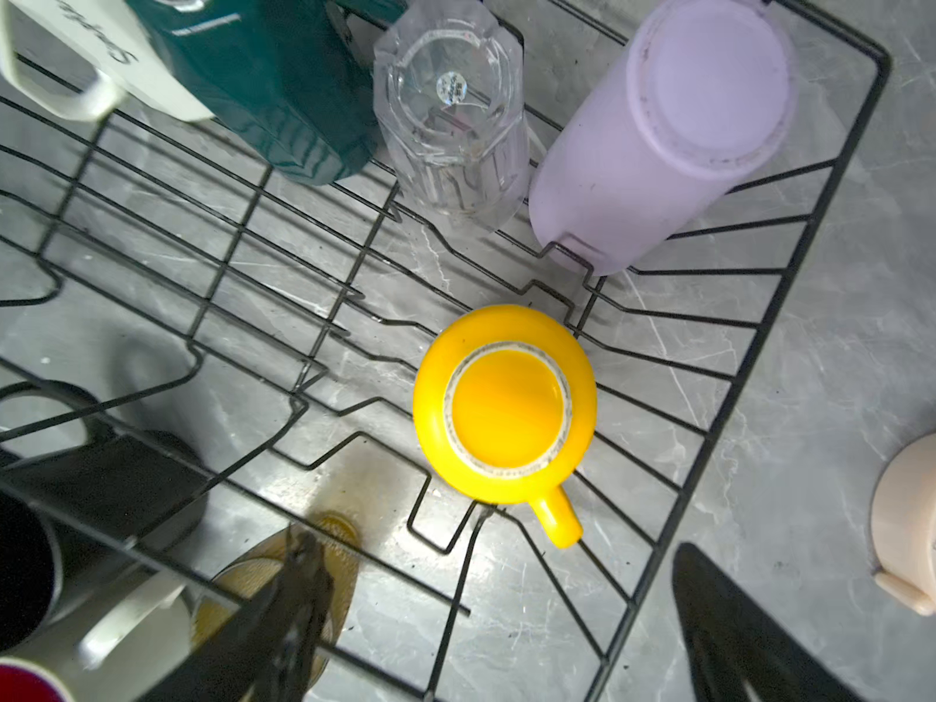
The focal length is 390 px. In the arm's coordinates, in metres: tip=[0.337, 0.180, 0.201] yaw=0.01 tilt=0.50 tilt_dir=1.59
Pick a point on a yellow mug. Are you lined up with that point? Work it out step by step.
Yellow mug: pixel (505, 395)
Spot straight below the gripper: (493, 481)
Gap right in the image ≈ 0.004 m
Gap up in the image ≈ 0.032 m
Image right, in the arm's axes = (cos(yaw), sin(yaw)) = (cos(0.01), sin(0.01)) = (1.000, 0.010)
Image up, in the arm's axes = (-sin(yaw), cos(yaw)) = (-0.010, 1.000)
Move = gap right × image right + gap up × image up = 0.004 × (1.000, 0.010) + 0.032 × (-0.010, 1.000) = (0.004, 0.032) m
Goal = tip + move = (0.337, 0.180) + (0.004, 0.032) = (0.341, 0.212) m
Distance to move = √(0.004² + 0.032²) = 0.032 m
Lined up (within 0.02 m)? 0.032 ≥ 0.02, so no
